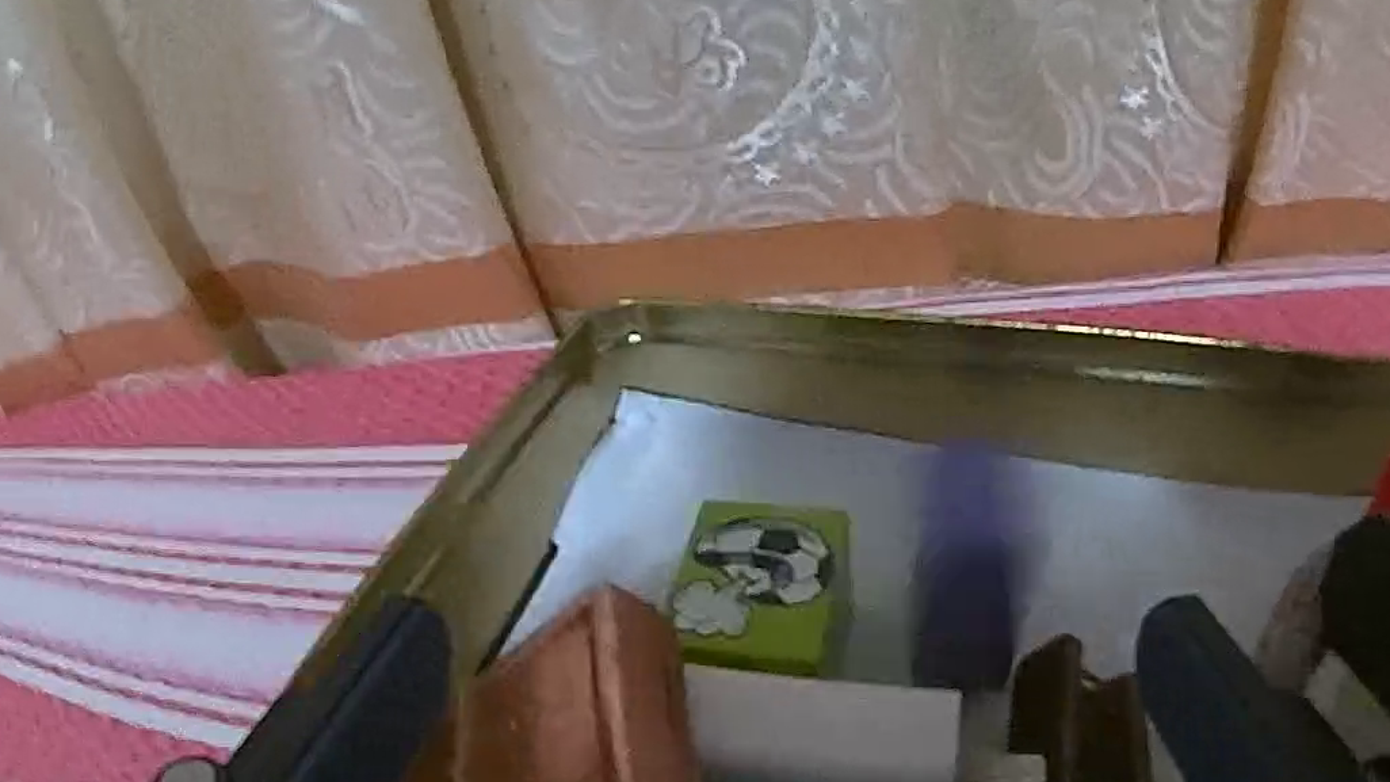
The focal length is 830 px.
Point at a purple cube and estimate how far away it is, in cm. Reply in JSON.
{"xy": [972, 565], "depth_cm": 19.2}
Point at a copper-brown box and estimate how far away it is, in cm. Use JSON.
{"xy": [557, 781], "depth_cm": 10.5}
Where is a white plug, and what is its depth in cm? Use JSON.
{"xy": [828, 763], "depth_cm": 11.9}
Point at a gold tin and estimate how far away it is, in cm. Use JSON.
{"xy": [950, 363], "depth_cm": 20.6}
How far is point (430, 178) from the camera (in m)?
0.262
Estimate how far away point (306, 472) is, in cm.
25.0
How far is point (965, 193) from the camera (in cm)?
29.3
